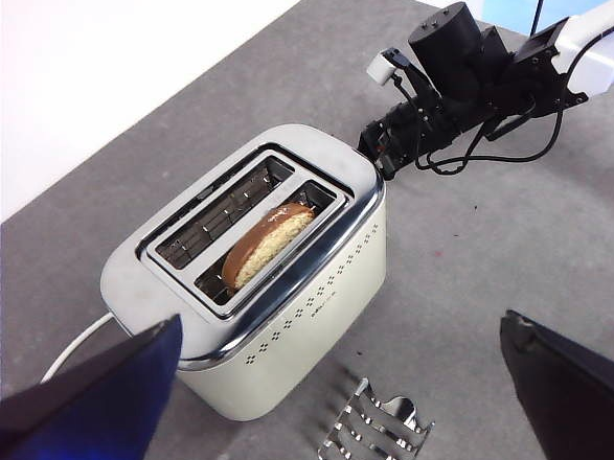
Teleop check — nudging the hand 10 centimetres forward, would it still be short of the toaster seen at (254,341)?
Yes.
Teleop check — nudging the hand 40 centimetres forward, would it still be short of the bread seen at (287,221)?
No.
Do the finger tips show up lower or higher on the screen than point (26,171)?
Lower.
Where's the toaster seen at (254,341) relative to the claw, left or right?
left
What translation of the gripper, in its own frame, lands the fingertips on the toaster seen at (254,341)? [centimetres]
left: 6.8 / down: 13.6 / forward: 20.0
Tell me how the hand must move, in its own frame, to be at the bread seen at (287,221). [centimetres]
left: 4.8 / down: 6.2 / forward: 27.2
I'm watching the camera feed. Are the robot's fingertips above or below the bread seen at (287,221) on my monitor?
Below.
